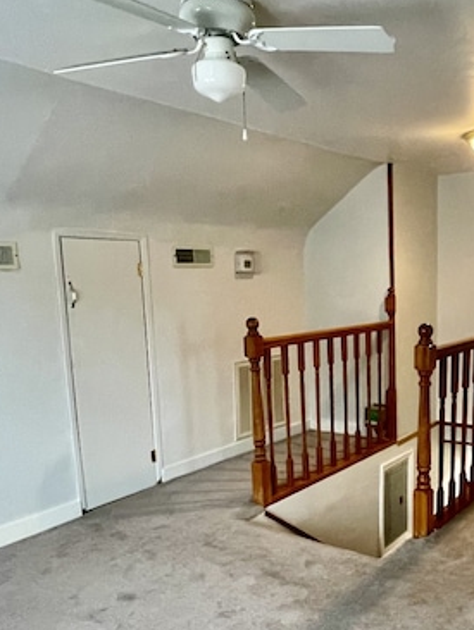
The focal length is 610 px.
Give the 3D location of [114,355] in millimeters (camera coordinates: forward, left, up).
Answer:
(3978, 713, -278)

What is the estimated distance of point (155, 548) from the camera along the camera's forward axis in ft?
10.4

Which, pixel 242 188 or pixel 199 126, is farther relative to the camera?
pixel 242 188

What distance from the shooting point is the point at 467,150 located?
4.20 metres

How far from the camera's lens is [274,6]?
6.77 feet

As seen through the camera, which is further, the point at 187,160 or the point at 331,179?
the point at 331,179

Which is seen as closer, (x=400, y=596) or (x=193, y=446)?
(x=400, y=596)

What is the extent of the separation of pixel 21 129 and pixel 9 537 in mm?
2051

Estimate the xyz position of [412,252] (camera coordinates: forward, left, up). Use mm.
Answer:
(5010, -1482, 504)

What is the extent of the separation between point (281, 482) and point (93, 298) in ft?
5.31

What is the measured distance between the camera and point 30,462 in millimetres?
3556

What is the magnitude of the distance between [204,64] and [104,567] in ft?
7.50

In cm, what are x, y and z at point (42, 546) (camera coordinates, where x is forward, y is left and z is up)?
(334, 99, -124)

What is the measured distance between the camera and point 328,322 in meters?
5.33

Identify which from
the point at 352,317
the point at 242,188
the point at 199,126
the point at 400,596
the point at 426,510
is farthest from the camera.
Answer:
the point at 352,317

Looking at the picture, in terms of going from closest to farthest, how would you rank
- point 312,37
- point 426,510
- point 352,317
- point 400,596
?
point 312,37, point 400,596, point 426,510, point 352,317

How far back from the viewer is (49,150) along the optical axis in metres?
3.26

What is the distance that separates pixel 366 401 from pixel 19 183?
2.92m

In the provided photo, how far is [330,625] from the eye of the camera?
7.45 feet

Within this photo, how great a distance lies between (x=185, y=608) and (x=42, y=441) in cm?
146

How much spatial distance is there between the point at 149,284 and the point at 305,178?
4.49ft

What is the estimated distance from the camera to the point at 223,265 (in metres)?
4.70

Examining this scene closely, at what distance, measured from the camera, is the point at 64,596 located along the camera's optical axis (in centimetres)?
276
